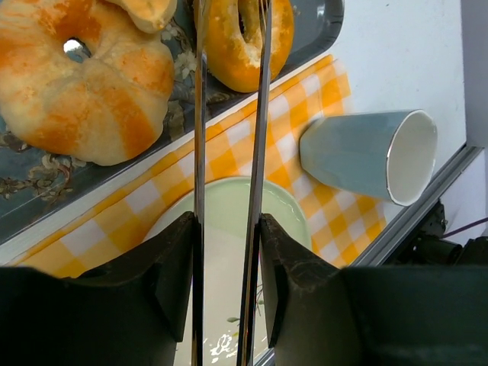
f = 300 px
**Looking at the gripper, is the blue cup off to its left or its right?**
Right.

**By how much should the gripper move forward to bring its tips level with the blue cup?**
3.5 inches.

